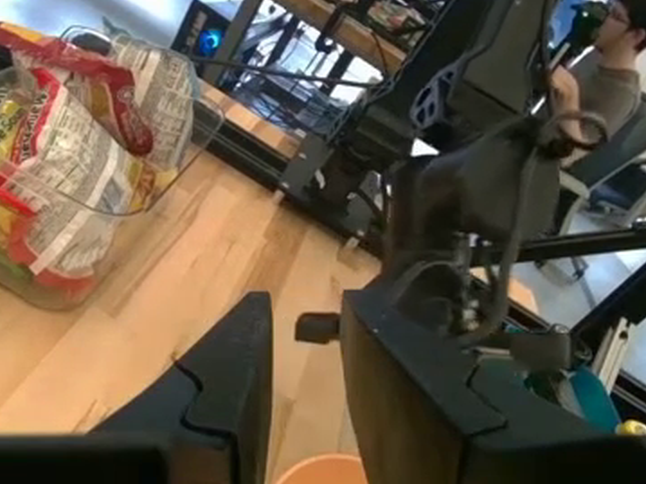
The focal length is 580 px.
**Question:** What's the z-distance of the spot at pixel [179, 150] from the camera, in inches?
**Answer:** Somewhere near 21.3 inches.

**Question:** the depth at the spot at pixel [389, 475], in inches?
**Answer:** 3.2 inches from the camera.

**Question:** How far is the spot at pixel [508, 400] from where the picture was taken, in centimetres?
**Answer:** 6.9 centimetres.

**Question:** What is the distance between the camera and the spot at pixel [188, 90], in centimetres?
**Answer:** 52.2 centimetres.

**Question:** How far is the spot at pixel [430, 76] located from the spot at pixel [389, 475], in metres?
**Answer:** Roughly 0.590 metres.

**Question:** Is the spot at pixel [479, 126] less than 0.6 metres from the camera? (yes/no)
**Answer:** yes

